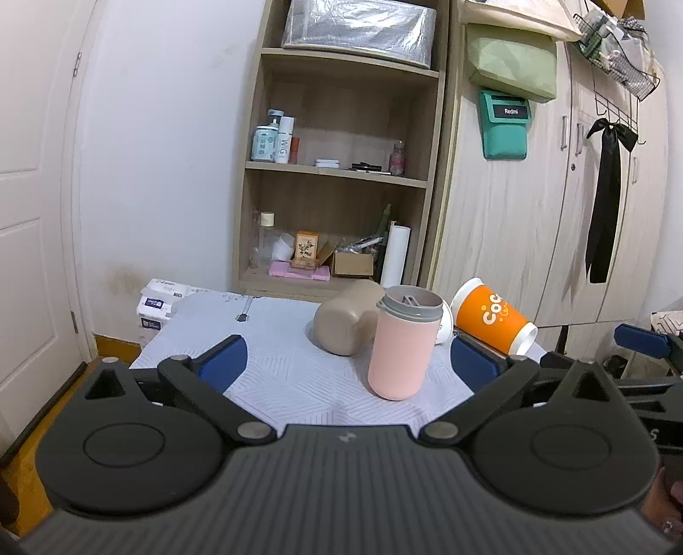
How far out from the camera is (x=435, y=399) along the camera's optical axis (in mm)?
319

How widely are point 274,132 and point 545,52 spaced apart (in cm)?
71.4

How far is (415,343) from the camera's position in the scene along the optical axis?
28.5 centimetres

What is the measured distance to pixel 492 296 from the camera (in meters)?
0.455

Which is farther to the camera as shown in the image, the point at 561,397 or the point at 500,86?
the point at 500,86

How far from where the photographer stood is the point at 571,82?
643 millimetres

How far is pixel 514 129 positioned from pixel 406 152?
1.245ft

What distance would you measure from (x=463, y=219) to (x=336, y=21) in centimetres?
59.1

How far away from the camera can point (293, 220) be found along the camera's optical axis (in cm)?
103.1

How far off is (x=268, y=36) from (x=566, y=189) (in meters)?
0.908

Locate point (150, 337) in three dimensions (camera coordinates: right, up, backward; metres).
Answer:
(-0.616, -0.234, -0.851)

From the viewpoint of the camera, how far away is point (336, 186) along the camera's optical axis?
101.3 cm

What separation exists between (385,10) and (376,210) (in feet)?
2.090

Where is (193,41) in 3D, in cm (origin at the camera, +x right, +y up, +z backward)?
(-57.0, 83.4, -87.8)

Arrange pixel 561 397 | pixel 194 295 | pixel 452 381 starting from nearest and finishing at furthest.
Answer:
pixel 561 397
pixel 452 381
pixel 194 295

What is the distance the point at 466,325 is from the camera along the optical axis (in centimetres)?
46.9

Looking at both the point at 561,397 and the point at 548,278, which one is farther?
the point at 548,278

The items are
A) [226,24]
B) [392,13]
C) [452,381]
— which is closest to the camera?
[452,381]

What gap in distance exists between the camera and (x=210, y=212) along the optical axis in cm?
107.3

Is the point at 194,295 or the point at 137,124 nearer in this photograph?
the point at 194,295

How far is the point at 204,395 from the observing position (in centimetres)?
7.1

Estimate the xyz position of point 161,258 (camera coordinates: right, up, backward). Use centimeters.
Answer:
(-71.8, 2.2, -110.2)

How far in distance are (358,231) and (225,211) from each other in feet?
1.575
